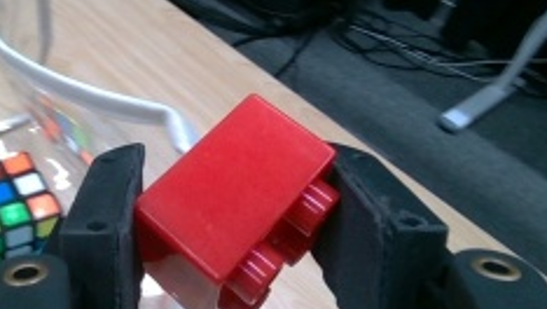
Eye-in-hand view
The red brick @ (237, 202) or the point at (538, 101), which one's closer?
the red brick @ (237, 202)
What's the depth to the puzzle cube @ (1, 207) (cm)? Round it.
28 cm
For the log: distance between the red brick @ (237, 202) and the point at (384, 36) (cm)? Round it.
200 cm
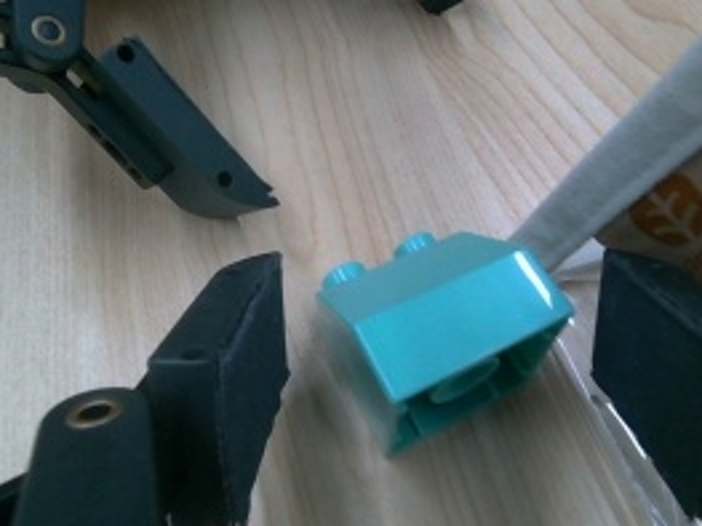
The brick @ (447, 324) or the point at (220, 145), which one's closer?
the brick @ (447, 324)
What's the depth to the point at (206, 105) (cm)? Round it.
16 cm
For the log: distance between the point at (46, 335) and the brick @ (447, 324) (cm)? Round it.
8 cm
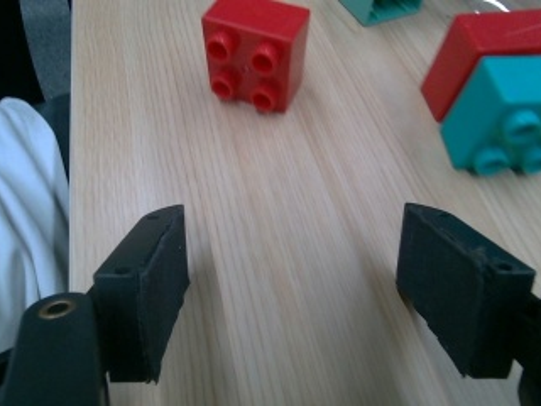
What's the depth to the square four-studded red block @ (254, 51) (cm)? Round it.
11 cm
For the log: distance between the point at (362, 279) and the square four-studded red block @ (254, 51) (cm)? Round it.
8 cm
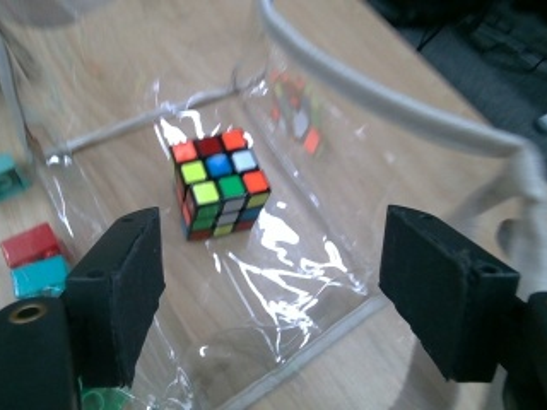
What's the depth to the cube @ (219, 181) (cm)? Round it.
25 cm
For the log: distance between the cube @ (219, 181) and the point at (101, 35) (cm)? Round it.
24 cm
